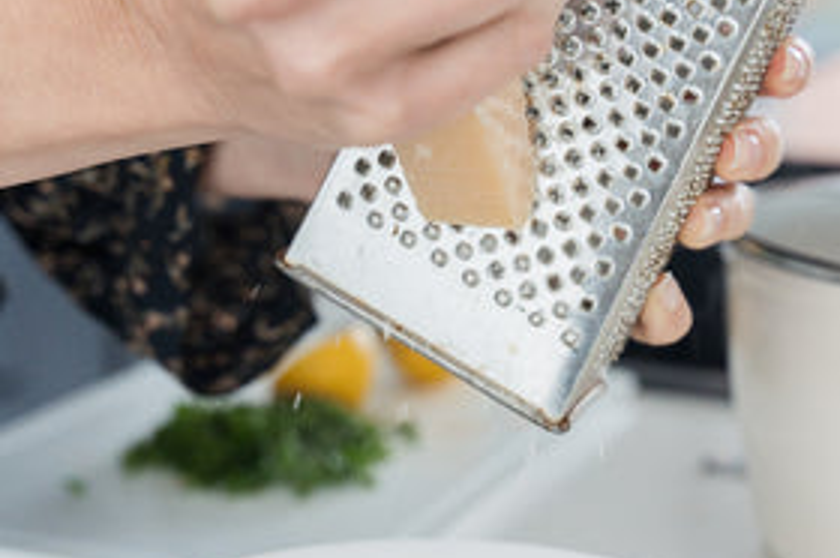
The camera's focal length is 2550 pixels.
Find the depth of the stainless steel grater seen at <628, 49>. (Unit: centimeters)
70.4 cm.
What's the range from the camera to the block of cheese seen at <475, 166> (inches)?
25.9 in.
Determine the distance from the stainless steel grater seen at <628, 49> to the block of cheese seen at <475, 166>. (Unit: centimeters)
7.1 cm.
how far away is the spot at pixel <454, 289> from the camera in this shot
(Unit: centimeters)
71.0 cm.
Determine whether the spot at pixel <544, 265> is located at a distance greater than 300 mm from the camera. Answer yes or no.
Yes.
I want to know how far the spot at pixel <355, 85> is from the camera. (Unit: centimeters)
58.7 cm.
